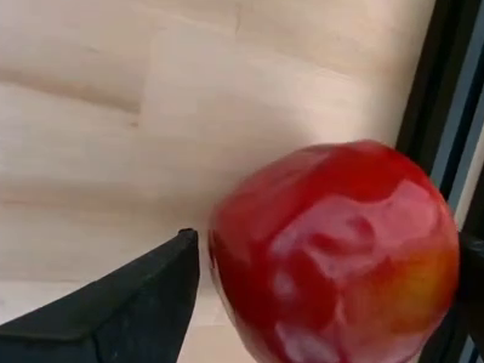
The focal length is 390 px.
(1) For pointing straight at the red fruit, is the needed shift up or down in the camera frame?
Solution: up
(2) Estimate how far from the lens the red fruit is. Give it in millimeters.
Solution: about 82 millimetres
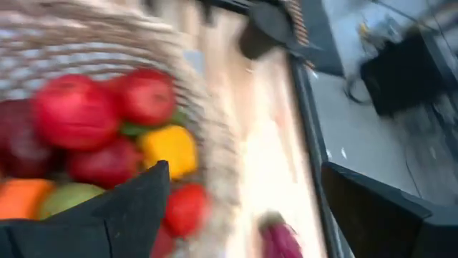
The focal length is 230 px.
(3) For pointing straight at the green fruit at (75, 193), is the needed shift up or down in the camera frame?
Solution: down
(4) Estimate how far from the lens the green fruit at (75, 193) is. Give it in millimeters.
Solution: about 239 millimetres
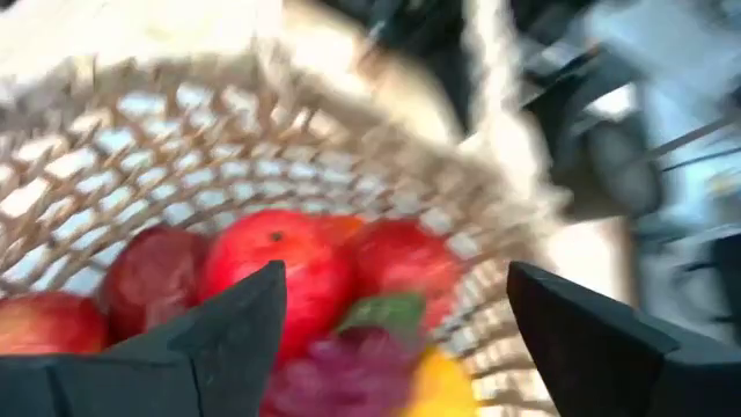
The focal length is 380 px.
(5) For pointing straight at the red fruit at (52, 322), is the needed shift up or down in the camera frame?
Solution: down
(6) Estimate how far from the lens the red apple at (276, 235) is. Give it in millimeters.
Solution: about 192 millimetres
